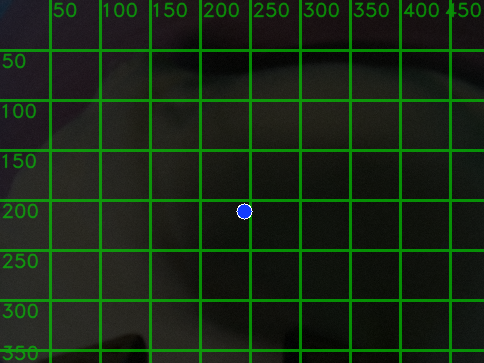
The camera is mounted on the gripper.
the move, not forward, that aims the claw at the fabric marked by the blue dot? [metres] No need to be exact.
Move 0.01 m to the right and 0.04 m up to align with the fabric marked by the blue dot.

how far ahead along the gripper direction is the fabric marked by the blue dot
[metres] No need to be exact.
0.03 m more.

